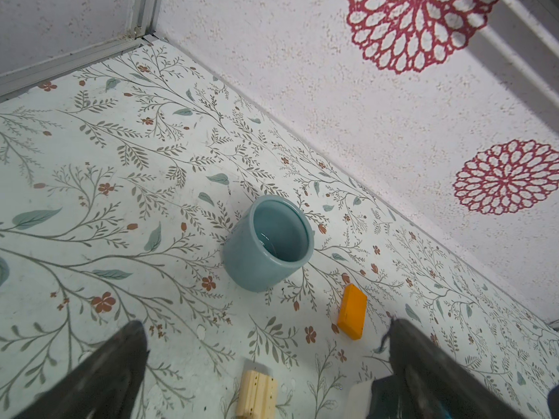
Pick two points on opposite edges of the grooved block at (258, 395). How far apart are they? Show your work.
Physical span ≈ 3.3 cm
Edges: (239, 393), (276, 397)
Span in the image = √((276 − 239)² + (397 − 393)²) = 37 px
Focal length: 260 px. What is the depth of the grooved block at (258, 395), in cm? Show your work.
Distance from the camera = focal length × physical span / span in the image = 260 × 3.3 / 37 = 23.2 cm
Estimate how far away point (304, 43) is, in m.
0.46
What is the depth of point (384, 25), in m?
0.42
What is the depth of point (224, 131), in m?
0.41
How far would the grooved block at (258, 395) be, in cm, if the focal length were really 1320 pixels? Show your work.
Distance from the camera = focal length × physical span / span in the image = 1320 × 3.3 / 37 = 117.7 cm
